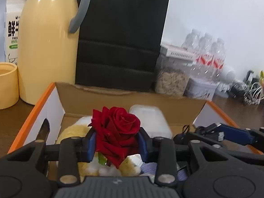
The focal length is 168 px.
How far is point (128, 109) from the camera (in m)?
0.322
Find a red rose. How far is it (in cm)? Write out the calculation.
Pixel: (116, 128)
Edge pixels: (112, 164), (116, 107)
Apparent size = sqrt((116 - 112)**2 + (164 - 107)**2) = 57 px
Physical size ~ 4.9 cm
Distance from the camera = focal length * physical size / apparent size = 168 * 4.9 / 57 = 14.4 cm
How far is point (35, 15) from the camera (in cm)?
26.5
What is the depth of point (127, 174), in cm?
16.1
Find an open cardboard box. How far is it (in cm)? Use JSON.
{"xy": [130, 94], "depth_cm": 31.1}
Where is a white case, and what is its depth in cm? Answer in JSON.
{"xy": [149, 117], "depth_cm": 29.0}
